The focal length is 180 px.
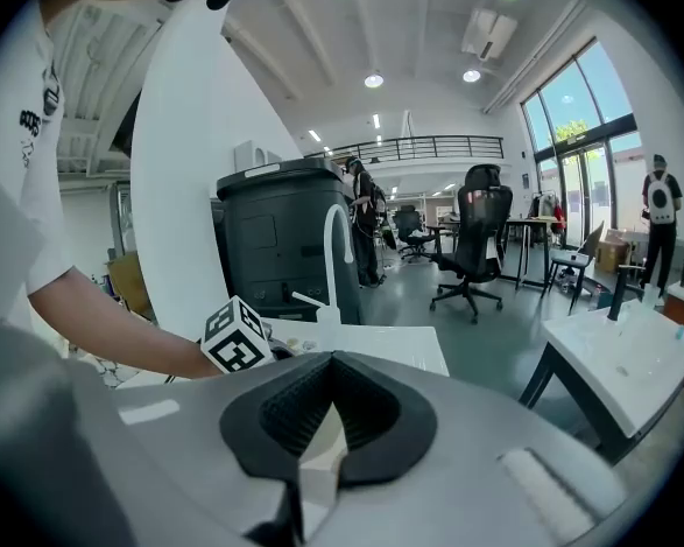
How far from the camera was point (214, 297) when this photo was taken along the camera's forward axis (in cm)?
55.5

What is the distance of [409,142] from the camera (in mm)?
4435

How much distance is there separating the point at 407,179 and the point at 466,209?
478.4cm

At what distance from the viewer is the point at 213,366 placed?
171 mm

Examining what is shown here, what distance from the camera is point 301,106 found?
3.79 meters

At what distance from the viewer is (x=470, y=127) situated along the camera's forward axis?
12.051 ft

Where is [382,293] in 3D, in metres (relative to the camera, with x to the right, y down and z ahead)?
(0.475, 0.232, 2.025)

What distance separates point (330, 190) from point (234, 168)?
5.349ft

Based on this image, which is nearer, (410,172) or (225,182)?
(225,182)

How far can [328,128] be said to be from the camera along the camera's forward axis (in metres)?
4.46

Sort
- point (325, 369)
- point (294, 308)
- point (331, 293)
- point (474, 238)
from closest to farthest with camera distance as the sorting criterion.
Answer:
point (325, 369) < point (331, 293) < point (294, 308) < point (474, 238)

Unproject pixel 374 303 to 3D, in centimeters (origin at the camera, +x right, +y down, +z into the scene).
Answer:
(34.1, 31.8, 182.1)

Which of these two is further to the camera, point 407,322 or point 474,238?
point 407,322

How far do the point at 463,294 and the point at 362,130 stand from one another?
5.62 meters

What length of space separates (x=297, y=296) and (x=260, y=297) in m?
0.36

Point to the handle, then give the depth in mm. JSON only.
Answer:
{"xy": [309, 300], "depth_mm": 380}

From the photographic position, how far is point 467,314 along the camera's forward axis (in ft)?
4.27

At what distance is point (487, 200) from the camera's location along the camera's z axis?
0.94 meters
